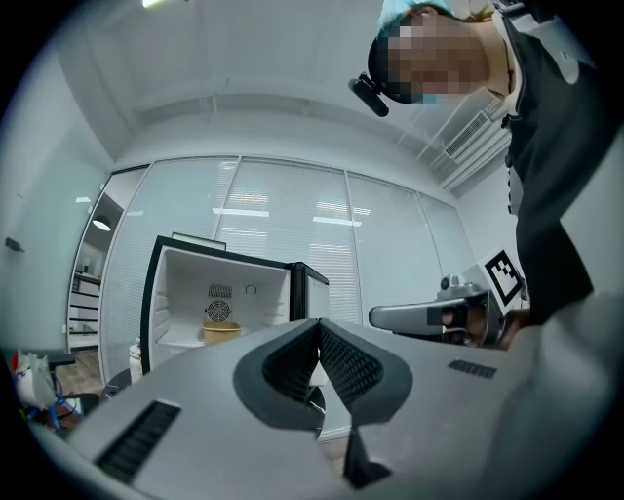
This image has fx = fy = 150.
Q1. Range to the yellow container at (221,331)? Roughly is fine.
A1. The camera is 34 cm from the yellow container at (221,331).

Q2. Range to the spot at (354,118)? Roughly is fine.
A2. The camera is 167 cm from the spot at (354,118).

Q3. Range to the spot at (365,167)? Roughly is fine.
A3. The camera is 154 cm from the spot at (365,167).

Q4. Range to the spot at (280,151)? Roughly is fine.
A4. The camera is 134 cm from the spot at (280,151).

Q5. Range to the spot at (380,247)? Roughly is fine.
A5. The camera is 124 cm from the spot at (380,247).

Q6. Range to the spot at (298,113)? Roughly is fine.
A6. The camera is 167 cm from the spot at (298,113).

